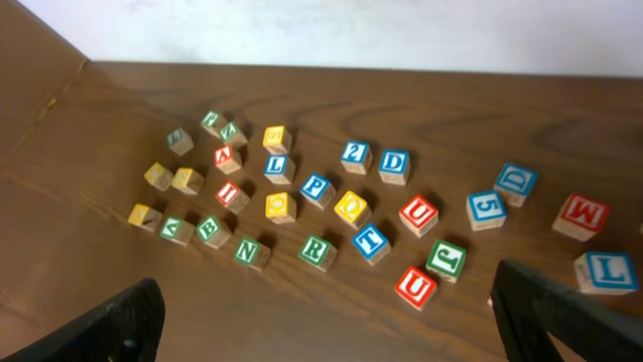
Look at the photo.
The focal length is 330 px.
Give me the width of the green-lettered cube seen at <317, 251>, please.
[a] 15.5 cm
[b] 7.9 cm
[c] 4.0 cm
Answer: [c]
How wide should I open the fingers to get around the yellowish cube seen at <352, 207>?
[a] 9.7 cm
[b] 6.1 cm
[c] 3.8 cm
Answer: [c]
